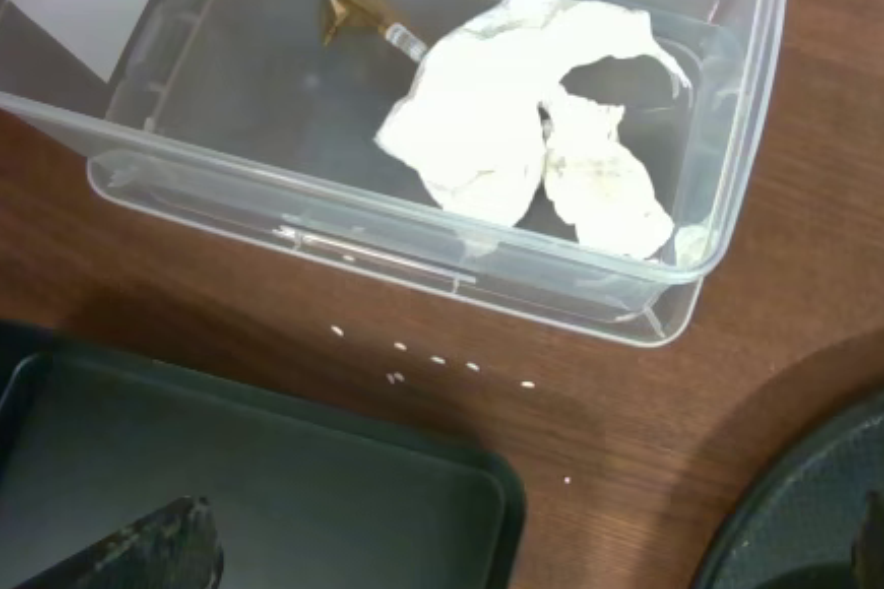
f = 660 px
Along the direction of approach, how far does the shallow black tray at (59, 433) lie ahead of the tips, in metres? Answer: Something like 0.185 m.
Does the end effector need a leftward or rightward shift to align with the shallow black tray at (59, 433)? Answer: Left, no doubt.
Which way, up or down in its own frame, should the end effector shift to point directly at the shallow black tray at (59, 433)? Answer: Shift down.
